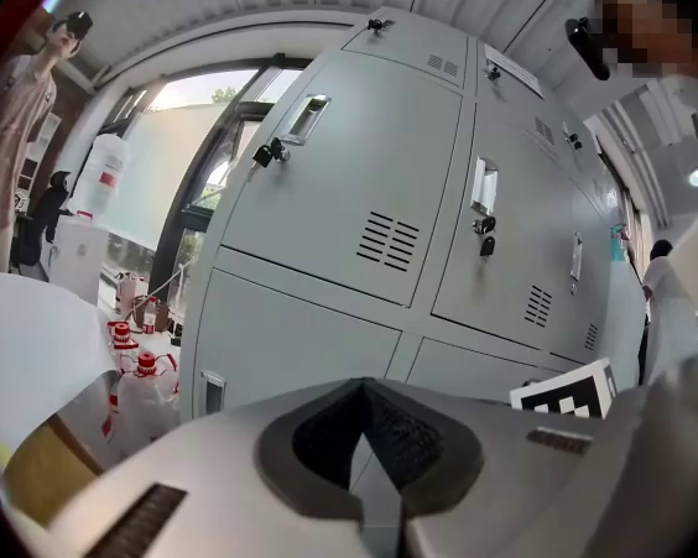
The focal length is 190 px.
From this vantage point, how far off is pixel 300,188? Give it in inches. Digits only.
8.8
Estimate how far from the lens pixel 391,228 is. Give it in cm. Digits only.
22.5
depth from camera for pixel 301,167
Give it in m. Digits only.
0.225
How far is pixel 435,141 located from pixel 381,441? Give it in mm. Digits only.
352
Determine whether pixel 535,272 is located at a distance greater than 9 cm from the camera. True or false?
true
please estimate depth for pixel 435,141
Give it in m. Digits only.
0.232
